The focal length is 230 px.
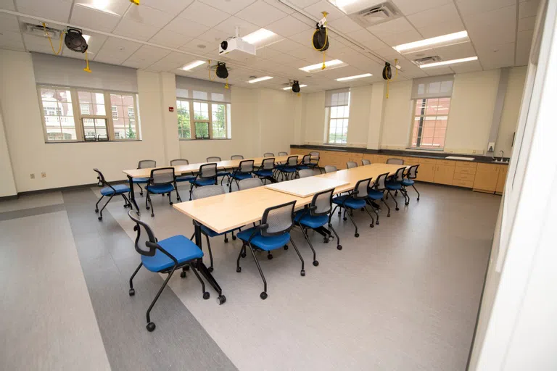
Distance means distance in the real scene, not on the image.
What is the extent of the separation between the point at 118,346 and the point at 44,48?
661 cm

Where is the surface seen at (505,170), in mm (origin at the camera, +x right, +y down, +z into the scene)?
(5927, -388, 6035)

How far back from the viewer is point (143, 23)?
3889mm

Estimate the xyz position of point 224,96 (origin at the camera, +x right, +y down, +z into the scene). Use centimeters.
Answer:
(-208, -345, 893)

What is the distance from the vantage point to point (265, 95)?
9578 millimetres

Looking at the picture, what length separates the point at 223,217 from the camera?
2316mm

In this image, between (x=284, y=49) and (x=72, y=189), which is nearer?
(x=284, y=49)

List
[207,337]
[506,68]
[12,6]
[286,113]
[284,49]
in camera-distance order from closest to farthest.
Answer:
[207,337] → [12,6] → [284,49] → [506,68] → [286,113]

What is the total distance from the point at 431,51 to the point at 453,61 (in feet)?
4.21

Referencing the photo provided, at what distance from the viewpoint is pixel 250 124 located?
9.88 metres

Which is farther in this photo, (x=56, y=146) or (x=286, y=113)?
(x=286, y=113)

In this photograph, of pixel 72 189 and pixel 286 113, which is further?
pixel 286 113

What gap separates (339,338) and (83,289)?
2.53 meters

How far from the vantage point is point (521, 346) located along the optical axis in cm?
83

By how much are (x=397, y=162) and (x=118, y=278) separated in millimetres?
6806

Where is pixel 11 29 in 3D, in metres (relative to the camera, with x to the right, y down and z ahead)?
(-4.67, -2.73, 4.04)

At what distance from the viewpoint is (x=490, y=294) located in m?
1.09

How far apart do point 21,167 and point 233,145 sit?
237 inches

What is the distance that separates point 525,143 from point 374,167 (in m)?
4.62

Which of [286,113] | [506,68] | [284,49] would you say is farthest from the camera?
[286,113]

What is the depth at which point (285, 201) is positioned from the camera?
2.85 metres

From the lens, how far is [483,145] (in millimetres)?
6738

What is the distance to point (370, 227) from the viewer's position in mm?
4059
